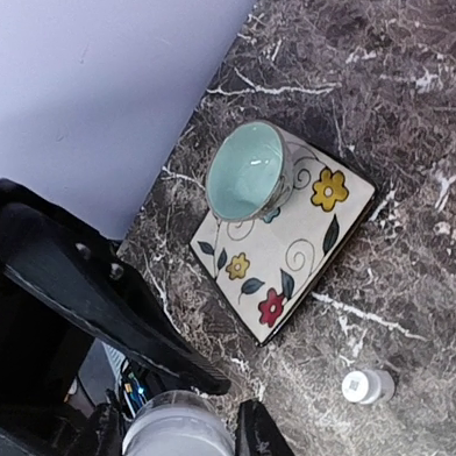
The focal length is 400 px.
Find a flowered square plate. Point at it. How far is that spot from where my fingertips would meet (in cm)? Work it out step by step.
Where the fingertips would meet: at (178, 420), depth ≈ 9.4 cm
Flowered square plate: at (264, 263), depth ≈ 44.9 cm
Forward = object depth - fingertip depth = 44.9 - 9.4 = 35.5 cm
Right of the fingertips ≈ 10.0 cm
Down from the fingertips ≈ 0.0 cm
Straight-line distance = sqrt(forward^2 + right^2 + down^2) = sqrt(35.5^2 + 10.0^2 + 0.0^2) = 36.9 cm
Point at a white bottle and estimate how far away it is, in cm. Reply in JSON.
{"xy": [365, 386], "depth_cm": 26.8}
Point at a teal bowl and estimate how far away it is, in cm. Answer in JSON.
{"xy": [249, 177], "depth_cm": 46.2}
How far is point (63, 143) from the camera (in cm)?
68.5
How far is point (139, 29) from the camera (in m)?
0.645
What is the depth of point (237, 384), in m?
0.433
